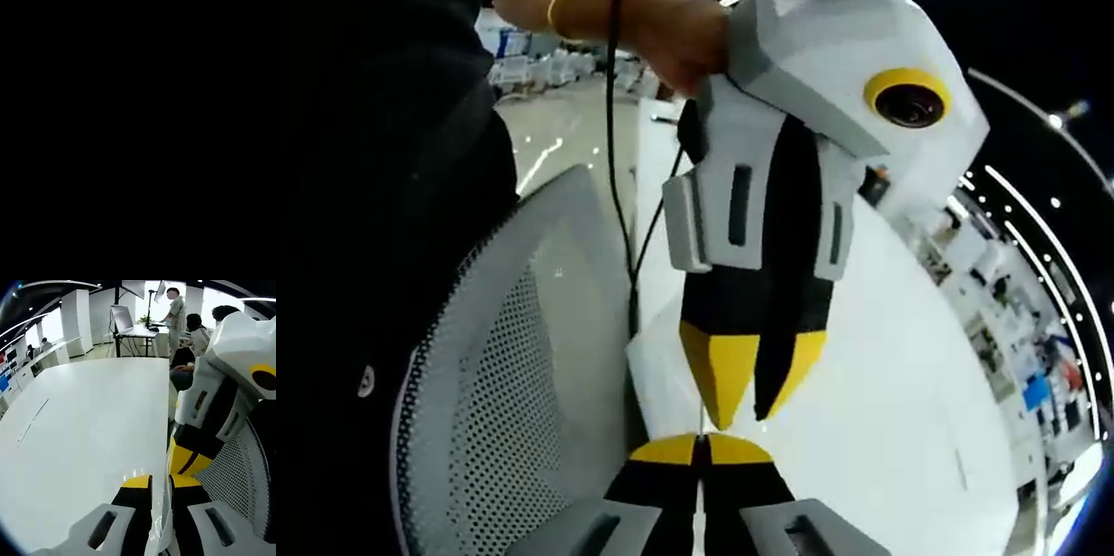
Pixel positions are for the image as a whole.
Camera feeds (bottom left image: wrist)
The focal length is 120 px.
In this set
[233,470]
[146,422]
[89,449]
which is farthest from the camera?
[146,422]

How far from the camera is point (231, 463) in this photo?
0.150 m

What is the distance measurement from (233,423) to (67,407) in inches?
20.36

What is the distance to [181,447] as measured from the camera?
10.9 centimetres

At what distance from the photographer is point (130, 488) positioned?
8.2 centimetres

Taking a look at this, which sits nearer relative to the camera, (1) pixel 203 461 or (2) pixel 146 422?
(1) pixel 203 461

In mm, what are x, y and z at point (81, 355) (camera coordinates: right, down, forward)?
(-2040, -2120, 3483)

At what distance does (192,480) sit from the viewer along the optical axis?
8.7cm

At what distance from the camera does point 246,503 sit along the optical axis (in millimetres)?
88

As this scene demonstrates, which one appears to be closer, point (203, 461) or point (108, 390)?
point (203, 461)

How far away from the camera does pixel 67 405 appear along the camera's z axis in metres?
0.445

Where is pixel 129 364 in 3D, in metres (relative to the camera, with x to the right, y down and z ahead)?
(-0.056, -0.305, 0.651)

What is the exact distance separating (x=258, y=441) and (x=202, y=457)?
108 mm

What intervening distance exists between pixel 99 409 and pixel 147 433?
0.627 ft

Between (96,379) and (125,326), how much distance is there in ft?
1.798

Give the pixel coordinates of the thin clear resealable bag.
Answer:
(155, 527)

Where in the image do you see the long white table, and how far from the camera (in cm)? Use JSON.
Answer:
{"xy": [80, 429], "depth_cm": 35.6}

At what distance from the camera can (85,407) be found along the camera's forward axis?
42.1 cm

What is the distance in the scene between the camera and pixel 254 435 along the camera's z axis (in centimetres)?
11.8
